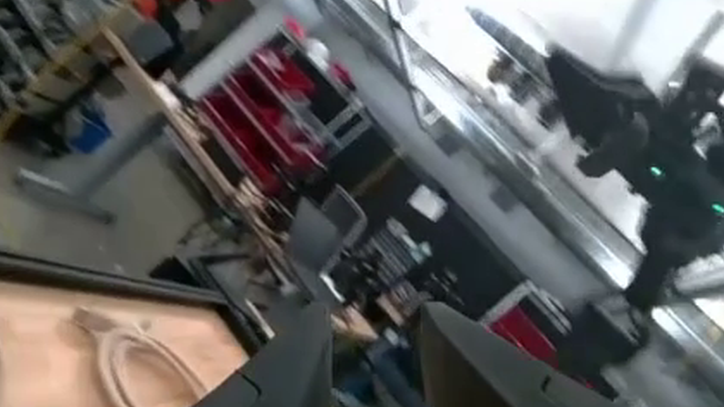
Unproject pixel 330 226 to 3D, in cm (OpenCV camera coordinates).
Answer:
(-13.7, 9.9, 234.5)

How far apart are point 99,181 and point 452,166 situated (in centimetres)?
292.0

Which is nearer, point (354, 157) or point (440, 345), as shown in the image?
point (440, 345)

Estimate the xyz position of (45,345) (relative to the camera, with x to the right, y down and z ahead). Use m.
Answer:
(-0.246, 0.110, 0.412)

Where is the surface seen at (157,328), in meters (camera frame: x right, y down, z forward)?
(-0.227, 0.139, 0.600)

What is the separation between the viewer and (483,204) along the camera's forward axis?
15.447 feet

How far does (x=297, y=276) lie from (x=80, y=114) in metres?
1.862

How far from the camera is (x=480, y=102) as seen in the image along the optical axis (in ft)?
15.768

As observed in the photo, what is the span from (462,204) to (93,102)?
2.906 metres

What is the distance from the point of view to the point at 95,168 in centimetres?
283.4

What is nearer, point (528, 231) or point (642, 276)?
point (642, 276)

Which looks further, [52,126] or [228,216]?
[52,126]

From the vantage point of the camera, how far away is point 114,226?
3.101 metres

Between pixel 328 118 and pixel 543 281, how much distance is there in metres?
2.364

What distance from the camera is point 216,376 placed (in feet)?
2.085

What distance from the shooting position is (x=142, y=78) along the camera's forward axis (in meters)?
2.467

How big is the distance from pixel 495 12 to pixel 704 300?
2.441m

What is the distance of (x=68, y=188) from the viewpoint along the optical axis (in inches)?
108.70

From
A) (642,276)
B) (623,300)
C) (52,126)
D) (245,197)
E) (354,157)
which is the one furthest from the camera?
(354,157)

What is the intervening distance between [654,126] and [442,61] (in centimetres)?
452.4

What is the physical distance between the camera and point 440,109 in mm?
4919

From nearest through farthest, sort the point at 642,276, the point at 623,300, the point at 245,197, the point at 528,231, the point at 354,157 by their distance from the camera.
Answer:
the point at 642,276, the point at 623,300, the point at 245,197, the point at 528,231, the point at 354,157

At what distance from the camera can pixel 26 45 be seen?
275.4 centimetres
